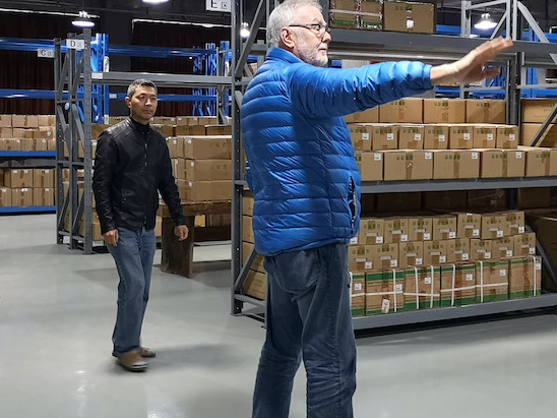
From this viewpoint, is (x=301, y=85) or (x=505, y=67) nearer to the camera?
(x=301, y=85)

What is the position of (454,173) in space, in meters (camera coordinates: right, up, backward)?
(1.35, 0.28, -6.23)

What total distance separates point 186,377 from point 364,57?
3286 millimetres

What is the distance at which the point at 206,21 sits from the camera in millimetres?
18804

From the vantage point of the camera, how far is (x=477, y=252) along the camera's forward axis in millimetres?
6450

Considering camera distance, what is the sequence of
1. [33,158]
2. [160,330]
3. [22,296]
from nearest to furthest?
[160,330]
[22,296]
[33,158]

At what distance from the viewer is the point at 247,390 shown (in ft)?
15.7

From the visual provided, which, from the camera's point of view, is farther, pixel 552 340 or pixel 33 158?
pixel 33 158

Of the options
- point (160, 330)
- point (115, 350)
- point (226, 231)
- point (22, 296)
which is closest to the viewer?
point (115, 350)

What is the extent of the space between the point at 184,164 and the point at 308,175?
6.17 m

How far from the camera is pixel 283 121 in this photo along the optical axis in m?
3.03

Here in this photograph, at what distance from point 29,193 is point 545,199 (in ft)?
34.4

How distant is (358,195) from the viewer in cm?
322

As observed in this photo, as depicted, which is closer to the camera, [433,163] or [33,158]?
[433,163]

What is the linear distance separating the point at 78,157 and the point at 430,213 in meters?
5.33

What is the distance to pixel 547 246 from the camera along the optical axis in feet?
23.0

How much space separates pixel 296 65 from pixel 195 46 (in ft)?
54.8

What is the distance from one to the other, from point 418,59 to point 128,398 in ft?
13.4

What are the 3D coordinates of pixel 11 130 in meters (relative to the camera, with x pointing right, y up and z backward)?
(-5.14, 1.51, -15.41)

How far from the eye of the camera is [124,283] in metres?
5.12

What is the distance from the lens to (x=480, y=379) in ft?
16.6

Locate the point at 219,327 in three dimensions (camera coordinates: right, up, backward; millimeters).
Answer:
(-465, -923, -6336)

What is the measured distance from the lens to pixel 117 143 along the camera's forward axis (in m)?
5.16
